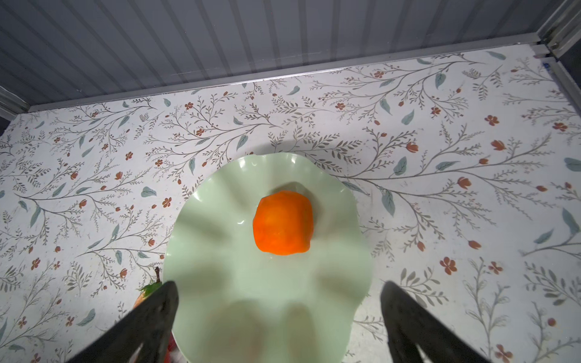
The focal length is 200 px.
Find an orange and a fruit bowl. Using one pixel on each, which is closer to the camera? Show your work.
Orange: pixel (283, 224), depth ≈ 21.7 cm
Fruit bowl: pixel (267, 308), depth ≈ 24.6 cm
Depths: 21.7 < 24.6
Closer to the camera: orange
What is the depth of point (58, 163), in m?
0.419
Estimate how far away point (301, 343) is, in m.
0.198
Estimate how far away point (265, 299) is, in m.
0.251
